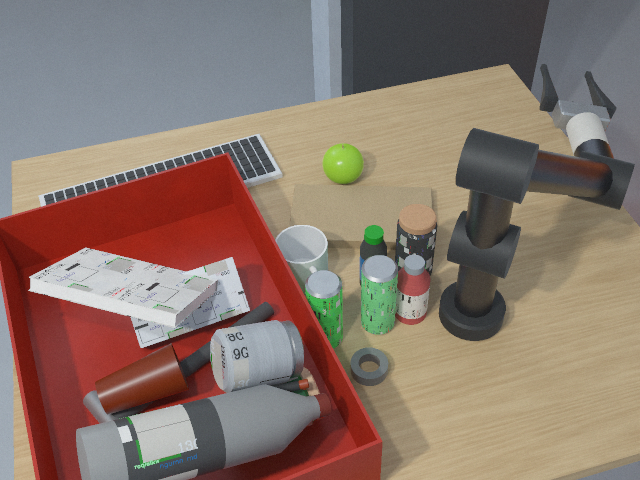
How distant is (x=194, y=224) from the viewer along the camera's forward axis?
4.473ft

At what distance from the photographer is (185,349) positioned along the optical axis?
1.18 m

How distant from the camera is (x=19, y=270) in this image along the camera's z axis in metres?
1.30

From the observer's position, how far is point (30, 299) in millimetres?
1256

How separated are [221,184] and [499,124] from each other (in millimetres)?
581

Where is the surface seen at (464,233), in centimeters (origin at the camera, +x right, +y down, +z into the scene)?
(20.0, -0.9, 105.8)

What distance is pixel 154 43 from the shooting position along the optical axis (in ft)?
11.45

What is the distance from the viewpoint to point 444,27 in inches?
88.26

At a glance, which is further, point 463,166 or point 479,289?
point 479,289

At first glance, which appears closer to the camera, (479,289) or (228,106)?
(479,289)

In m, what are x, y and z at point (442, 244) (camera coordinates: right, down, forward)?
(0.211, 0.008, 1.316)

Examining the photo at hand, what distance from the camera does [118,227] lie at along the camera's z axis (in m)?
1.33

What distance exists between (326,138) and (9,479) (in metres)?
1.30

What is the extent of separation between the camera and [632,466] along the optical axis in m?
2.02

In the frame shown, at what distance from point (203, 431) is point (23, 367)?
1.055 ft

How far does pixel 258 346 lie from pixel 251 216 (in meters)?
0.34

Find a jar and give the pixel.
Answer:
[256,355]

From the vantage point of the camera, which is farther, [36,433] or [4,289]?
[4,289]
